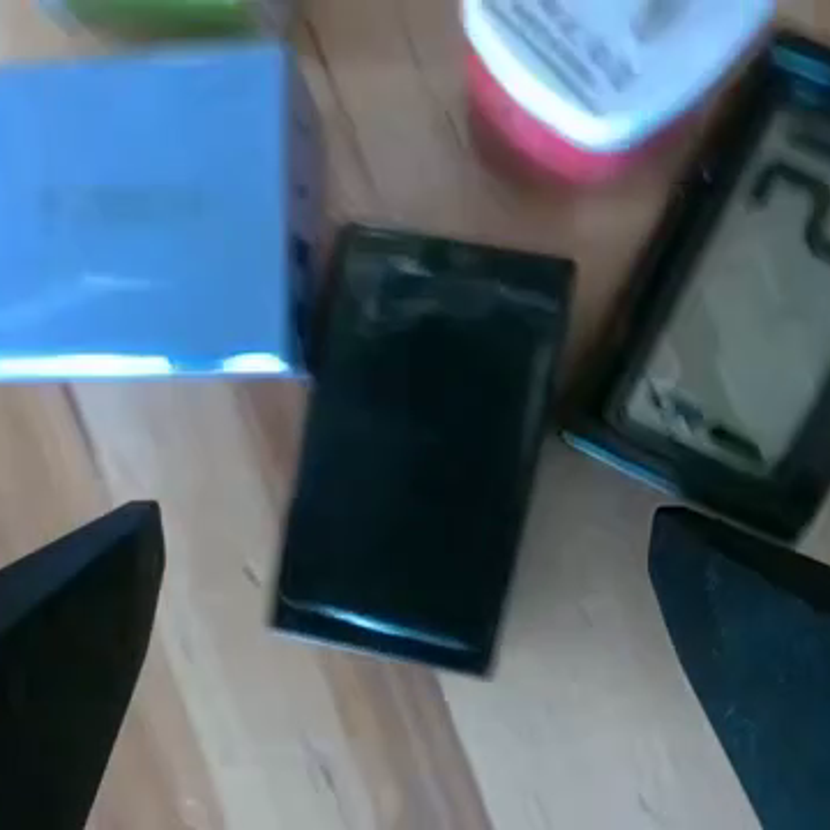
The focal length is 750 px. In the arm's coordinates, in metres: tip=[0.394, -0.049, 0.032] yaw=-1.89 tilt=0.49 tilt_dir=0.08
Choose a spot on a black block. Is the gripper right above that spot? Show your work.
Black block: pixel (423, 443)
Going straight down, the gripper lands at: (407, 551)
Offset right in the picture ≈ 0.003 m
Offset up in the picture ≈ 0.016 m
Picture right, in the arm's axes = (cos(yaw), sin(yaw)) = (cos(-1.89), sin(-1.89)) = (-0.314, -0.949)
Picture up, in the arm's axes = (-sin(yaw), cos(yaw)) = (0.949, -0.314)
Move = offset right · picture right + offset up · picture up = 0.003 · (-0.314, -0.949) + 0.016 · (0.949, -0.314) = (0.014, -0.008) m
Goal = tip + move = (0.394, -0.049) + (0.014, -0.008) = (0.408, -0.057) m
Distance to move = √(0.014² + (-0.008)²) = 0.016 m
Lined up (within 0.02 m)? 0.016 < 0.02, so yes
